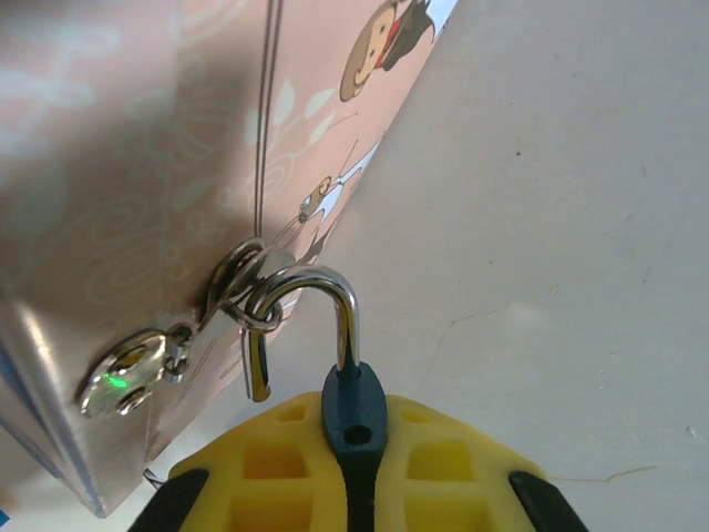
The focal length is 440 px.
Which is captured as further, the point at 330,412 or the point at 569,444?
the point at 569,444

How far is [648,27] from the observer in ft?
0.225

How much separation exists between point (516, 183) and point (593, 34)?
31 mm

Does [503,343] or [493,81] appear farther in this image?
[503,343]

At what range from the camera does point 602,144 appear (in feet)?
0.266

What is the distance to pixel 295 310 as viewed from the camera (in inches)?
6.22

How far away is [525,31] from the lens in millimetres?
78

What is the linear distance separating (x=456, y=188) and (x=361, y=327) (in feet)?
0.220

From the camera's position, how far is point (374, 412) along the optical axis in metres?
0.079

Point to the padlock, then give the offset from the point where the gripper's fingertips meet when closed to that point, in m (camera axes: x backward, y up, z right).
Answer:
[355, 412], offset (0.015, 0.007, -0.001)

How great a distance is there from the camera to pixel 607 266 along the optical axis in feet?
0.306

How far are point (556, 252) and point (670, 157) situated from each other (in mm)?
29

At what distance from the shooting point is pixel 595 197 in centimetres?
8.7

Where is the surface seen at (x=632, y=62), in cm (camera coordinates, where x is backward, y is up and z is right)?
(-7.2, 3.4, 4.7)

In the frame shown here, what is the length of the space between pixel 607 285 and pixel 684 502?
2.86 inches

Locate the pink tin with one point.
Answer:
(133, 155)

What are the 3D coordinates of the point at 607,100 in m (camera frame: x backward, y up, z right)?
(-0.077, 0.030, 0.045)

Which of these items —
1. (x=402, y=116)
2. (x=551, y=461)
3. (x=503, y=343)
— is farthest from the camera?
(x=503, y=343)

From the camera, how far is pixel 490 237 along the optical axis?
0.345 feet
